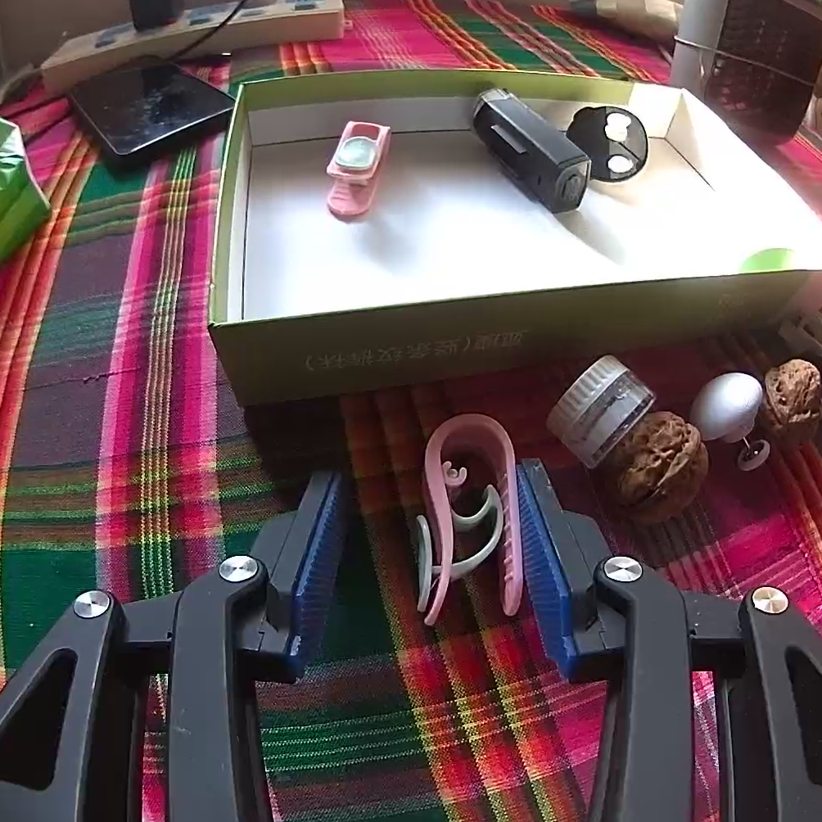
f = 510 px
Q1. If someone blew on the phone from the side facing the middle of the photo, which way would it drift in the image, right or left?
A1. Left.

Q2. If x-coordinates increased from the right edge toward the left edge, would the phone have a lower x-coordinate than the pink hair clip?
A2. No.

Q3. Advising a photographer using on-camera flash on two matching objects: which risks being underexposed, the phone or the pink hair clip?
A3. The phone.

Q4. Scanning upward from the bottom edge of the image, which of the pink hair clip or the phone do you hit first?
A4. The pink hair clip.

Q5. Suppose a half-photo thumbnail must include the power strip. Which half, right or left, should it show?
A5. Left.

